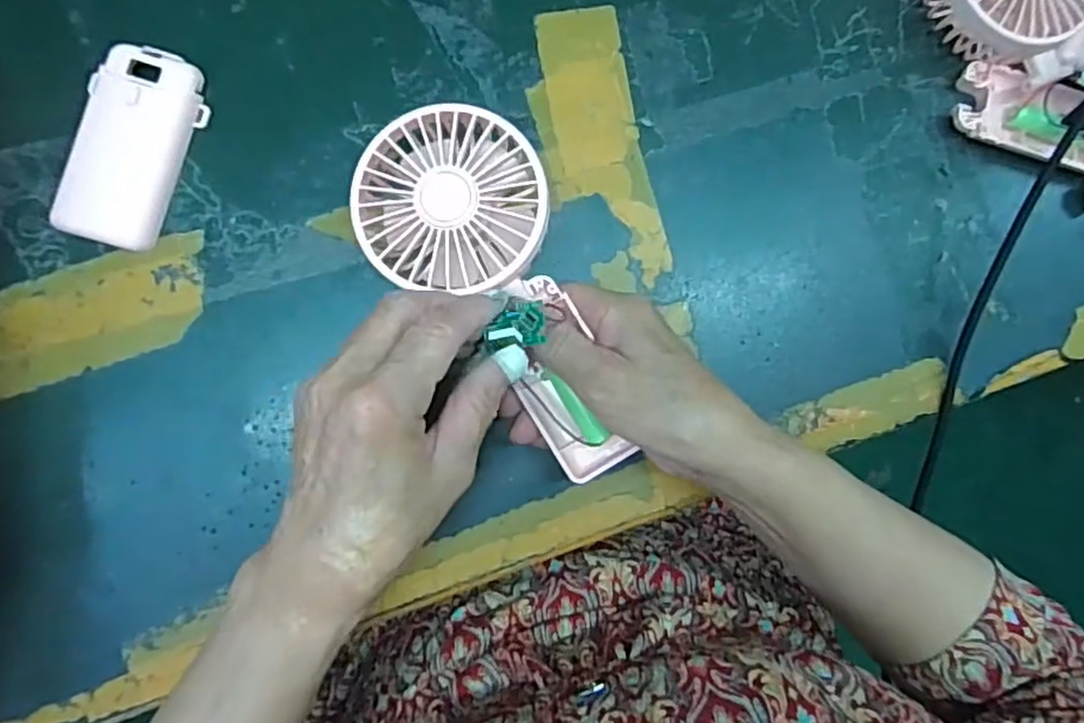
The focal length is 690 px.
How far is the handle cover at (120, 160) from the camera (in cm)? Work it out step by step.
Edge pixels: (165, 51), (106, 247)
True size ≈ 9.5 cm
Size in pixels = √((165 - 106)² + (247 - 51)²) = 205 px
Distance from the camera = focal length · true size / size in pixels = 690 · 9.5 / 205 = 32.0 cm
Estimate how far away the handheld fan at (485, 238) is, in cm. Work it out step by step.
Edge pixels: (445, 104), (574, 483)
True size ≈ 17.9 cm
Size in pixels = √((574 - 445)² + (483 - 104)²) = 400 px
Distance from the camera = focal length · true size / size in pixels = 690 · 17.9 / 400 = 30.9 cm
